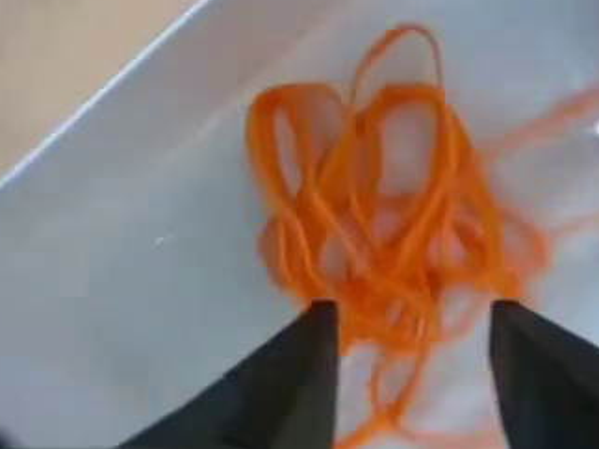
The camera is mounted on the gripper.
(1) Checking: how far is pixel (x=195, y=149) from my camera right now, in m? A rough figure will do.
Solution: 0.18 meters
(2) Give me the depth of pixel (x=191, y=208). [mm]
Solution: 188 millimeters
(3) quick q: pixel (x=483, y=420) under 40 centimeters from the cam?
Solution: yes
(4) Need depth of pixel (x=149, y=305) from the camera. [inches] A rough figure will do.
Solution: 8 inches
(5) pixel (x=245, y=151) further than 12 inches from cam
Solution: no
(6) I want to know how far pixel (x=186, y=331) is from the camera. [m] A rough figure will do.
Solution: 0.20 meters
